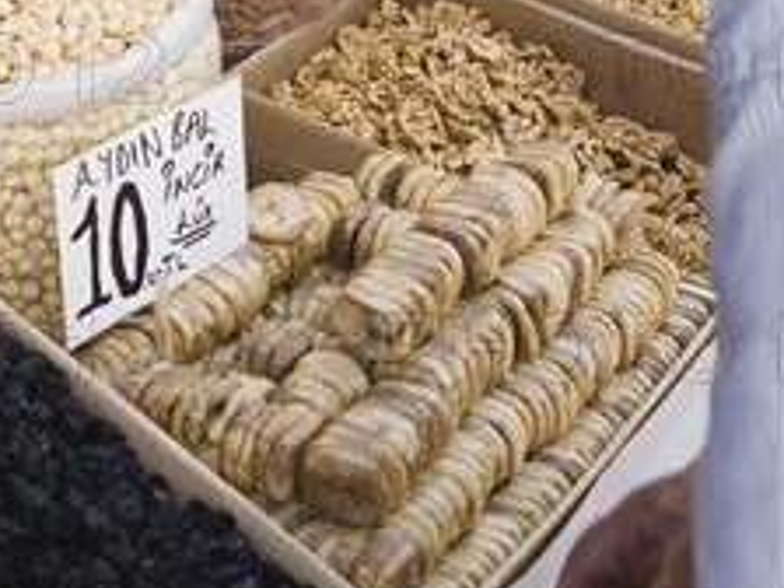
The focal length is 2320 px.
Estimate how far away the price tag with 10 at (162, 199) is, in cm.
191.8
